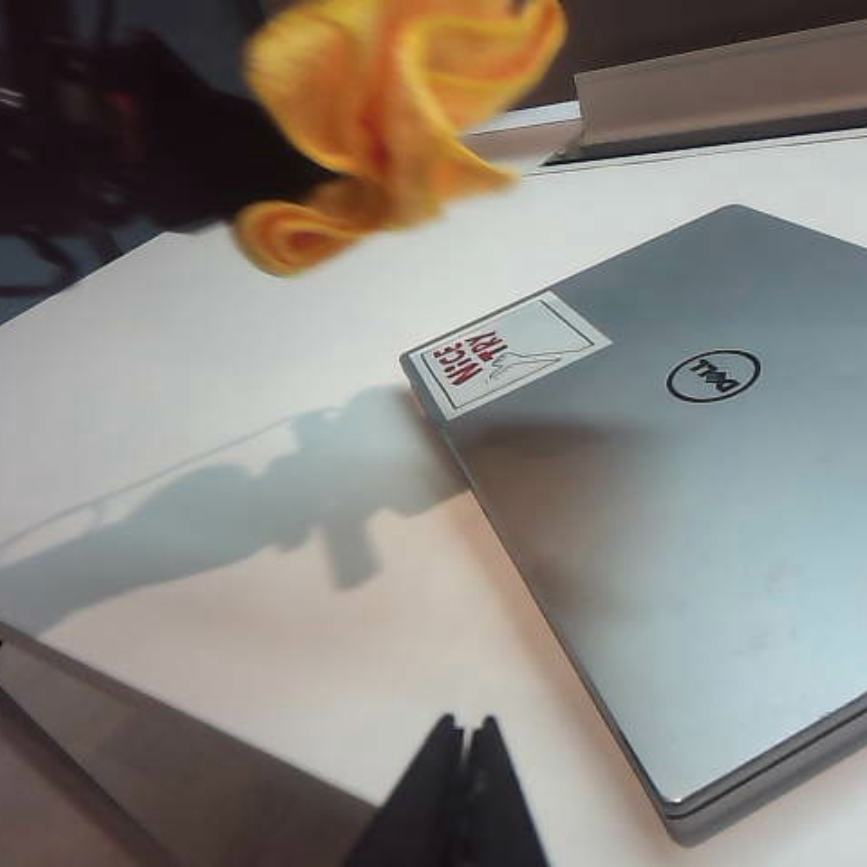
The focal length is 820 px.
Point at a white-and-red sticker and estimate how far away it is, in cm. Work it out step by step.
Location: (510, 353)
Endpoints: (427, 388), (580, 316)
Size in the image = √((580 − 427)² + (388 − 316)²) = 169 px
Real size ≈ 9.1 cm
Distance from the camera = focal length × real size ÷ size in the image = 820 × 9.1 ÷ 169 = 44.2 cm
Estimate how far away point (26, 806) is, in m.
1.26
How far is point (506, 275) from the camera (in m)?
0.58
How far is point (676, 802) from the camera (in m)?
0.20
